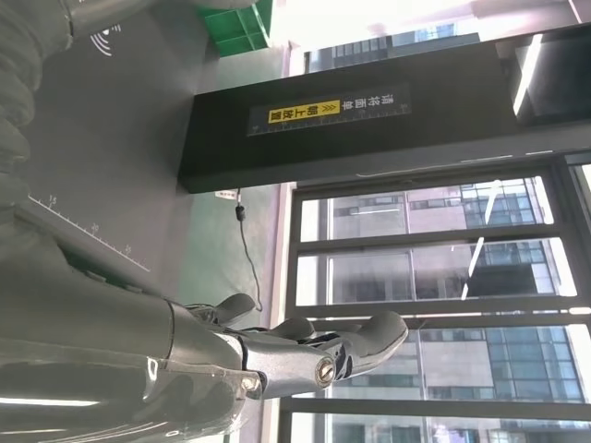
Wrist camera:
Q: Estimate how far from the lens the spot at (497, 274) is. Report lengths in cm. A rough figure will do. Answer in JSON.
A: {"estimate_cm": 282}
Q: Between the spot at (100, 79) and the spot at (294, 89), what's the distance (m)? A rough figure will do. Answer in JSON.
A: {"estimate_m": 0.24}
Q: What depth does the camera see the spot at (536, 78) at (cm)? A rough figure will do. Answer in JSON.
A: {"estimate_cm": 42}
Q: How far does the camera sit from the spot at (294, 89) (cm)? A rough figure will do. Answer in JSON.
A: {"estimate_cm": 53}
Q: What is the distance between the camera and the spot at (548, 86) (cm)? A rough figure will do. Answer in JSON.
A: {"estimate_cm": 41}
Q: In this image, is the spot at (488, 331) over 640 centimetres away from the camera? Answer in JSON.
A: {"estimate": false}
